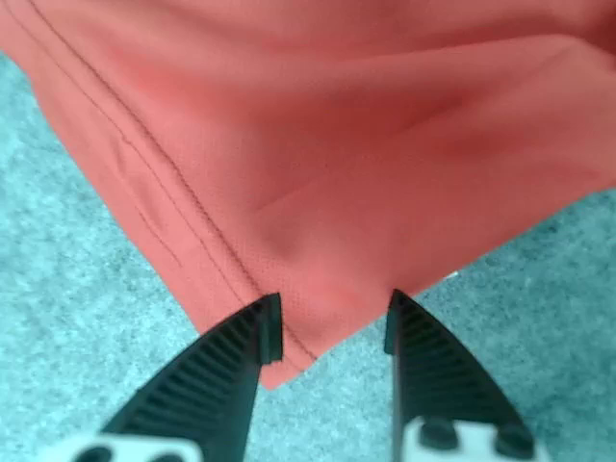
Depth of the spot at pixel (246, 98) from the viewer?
14.5 cm
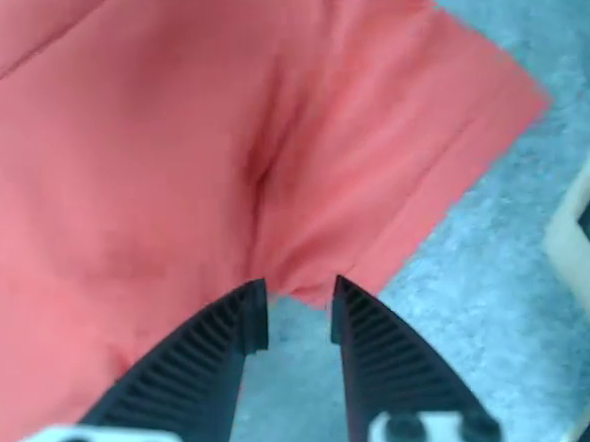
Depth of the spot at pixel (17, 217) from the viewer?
17.9 cm
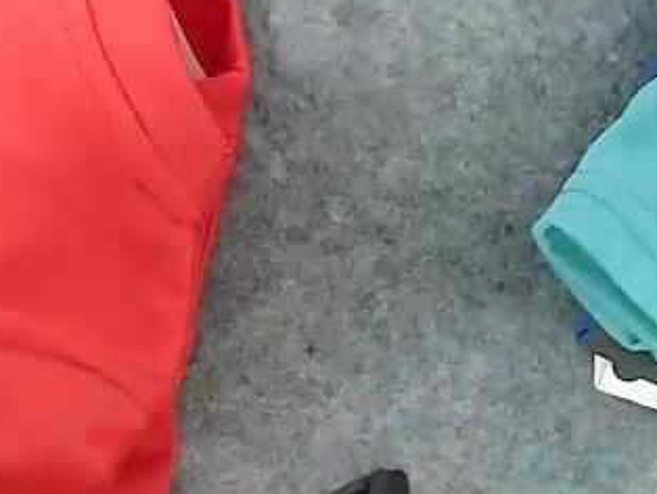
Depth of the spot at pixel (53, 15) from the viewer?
23.7 cm
